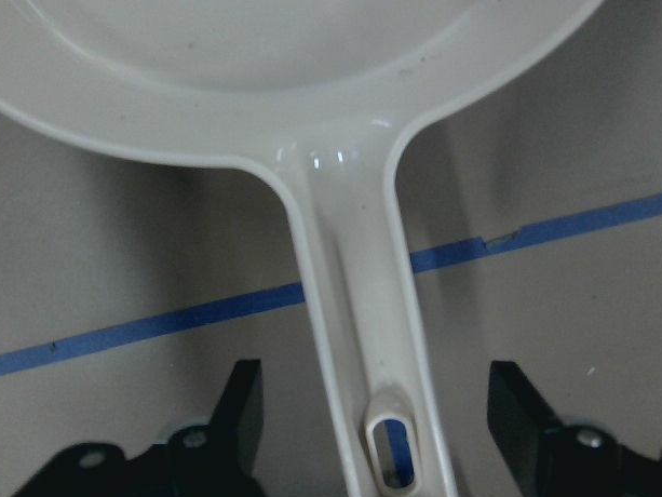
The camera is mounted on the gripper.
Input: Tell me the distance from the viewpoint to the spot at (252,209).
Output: about 20.1 cm
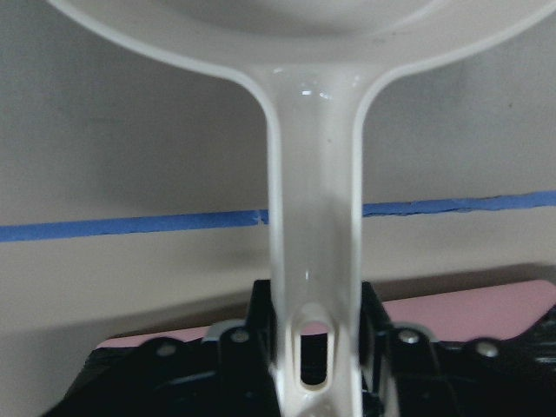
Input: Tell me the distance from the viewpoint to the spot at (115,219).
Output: about 20.9 cm
